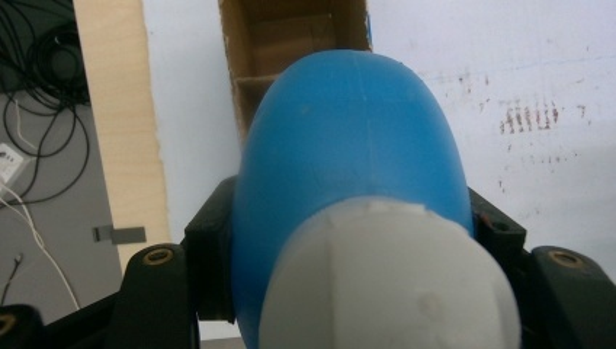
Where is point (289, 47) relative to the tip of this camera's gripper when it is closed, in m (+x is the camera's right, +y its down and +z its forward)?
(-0.031, -0.157, 0.254)

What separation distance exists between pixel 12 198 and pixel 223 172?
1141 mm

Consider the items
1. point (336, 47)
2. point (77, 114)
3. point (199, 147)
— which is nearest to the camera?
point (336, 47)

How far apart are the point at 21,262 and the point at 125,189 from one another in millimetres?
1072

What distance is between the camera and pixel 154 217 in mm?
407

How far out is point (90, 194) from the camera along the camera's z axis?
107.4 centimetres

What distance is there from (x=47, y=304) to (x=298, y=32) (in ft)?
4.367

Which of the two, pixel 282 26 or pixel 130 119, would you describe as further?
pixel 130 119

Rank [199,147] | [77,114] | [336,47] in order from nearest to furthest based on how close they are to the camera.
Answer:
1. [336,47]
2. [199,147]
3. [77,114]

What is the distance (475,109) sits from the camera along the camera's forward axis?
38.1 cm

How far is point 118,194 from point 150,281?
0.395m

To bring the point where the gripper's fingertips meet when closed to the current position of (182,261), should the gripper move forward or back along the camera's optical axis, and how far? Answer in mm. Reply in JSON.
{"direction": "back", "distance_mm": 36}

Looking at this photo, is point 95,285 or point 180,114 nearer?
point 180,114

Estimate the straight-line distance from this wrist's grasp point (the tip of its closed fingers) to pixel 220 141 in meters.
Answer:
0.303

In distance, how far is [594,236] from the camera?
39.8 cm

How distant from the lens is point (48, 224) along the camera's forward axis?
1084mm

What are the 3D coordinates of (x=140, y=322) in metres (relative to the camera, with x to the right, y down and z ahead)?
(-0.032, 0.028, 0.060)

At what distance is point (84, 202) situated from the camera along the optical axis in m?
1.077

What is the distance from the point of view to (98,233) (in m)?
0.434

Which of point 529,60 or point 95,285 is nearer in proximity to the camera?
point 529,60

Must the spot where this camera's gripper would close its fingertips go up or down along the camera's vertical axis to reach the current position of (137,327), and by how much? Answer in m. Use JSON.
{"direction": "down", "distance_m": 0.021}

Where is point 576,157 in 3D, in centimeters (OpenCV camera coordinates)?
(33.2, -2.1, 38.8)

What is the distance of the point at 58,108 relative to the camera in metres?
1.049

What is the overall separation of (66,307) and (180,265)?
1.397 metres

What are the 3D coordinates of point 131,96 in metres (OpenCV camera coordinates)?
(-0.221, -0.097, 0.391)

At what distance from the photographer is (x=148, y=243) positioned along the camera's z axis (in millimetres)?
409

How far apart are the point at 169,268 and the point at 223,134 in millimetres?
328
